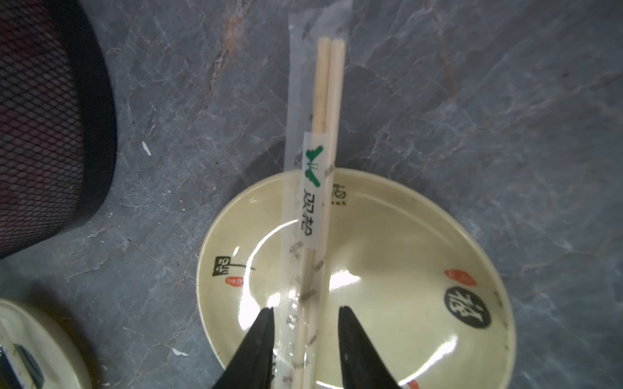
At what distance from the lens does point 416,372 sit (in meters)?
0.114

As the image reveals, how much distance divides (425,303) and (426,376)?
0.040 metres

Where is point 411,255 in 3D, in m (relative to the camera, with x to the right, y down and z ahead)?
(0.047, 0.026, 0.096)

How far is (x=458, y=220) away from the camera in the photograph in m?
0.096

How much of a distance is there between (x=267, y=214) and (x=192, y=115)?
6.8 centimetres

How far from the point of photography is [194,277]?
15.0 centimetres

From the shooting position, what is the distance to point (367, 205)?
0.093 m

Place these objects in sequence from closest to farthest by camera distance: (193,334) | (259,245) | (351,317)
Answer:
(351,317), (259,245), (193,334)

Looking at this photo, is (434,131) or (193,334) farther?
(193,334)

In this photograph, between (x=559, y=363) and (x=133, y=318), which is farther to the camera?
(x=133, y=318)

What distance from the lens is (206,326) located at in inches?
5.12

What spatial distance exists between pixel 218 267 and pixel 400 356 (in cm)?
10.8

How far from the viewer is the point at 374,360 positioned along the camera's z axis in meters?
0.064

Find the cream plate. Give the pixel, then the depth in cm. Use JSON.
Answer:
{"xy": [404, 252], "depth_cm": 9.7}

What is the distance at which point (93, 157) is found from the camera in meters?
0.133

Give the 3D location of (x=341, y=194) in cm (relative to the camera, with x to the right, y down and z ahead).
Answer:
(1.6, 0.0, 9.6)

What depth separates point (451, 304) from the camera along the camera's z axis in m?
0.099
